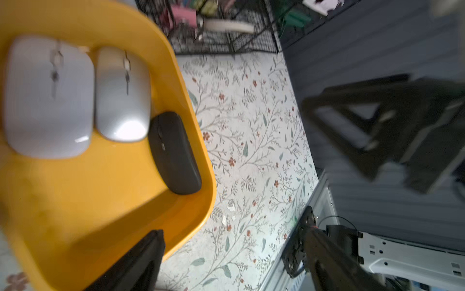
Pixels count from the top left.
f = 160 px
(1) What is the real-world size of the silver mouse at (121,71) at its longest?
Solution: I'd say 104 millimeters.
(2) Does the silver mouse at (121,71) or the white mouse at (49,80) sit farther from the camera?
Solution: The silver mouse is further away.
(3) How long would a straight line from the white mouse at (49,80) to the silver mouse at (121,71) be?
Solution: It comes to 62 millimeters.
